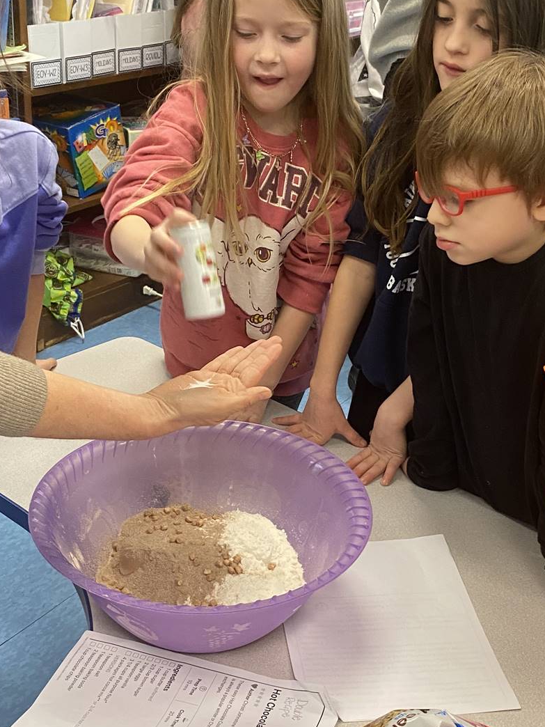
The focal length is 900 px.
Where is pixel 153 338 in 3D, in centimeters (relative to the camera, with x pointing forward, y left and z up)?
(354, 47, 10)

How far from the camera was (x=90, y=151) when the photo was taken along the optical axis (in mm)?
3363

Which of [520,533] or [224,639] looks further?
[520,533]

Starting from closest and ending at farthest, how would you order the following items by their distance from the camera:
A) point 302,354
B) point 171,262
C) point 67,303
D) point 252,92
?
point 171,262
point 252,92
point 302,354
point 67,303

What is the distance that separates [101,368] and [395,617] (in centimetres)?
77

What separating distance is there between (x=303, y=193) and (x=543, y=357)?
57 cm

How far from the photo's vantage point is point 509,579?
1151mm

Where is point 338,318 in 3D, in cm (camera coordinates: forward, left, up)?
(157, -12, 8)

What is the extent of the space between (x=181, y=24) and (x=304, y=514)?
2555 millimetres

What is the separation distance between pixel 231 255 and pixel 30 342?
1.89ft

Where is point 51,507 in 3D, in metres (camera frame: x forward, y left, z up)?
(1.07, 0.26, -0.17)

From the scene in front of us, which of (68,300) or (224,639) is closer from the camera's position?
(224,639)

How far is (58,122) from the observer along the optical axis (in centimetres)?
329

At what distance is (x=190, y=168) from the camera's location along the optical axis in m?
1.53

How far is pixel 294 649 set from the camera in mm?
1031

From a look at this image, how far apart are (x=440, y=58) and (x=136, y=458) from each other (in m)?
0.76

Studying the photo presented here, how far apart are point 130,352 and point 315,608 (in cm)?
75

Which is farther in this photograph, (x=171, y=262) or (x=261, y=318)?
(x=261, y=318)

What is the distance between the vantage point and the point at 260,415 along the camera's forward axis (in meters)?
1.45

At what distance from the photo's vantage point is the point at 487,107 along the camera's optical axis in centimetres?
113

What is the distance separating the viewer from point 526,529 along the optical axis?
1.25 metres

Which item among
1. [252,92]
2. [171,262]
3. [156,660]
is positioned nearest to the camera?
[156,660]

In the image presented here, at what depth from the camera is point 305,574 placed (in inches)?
43.7
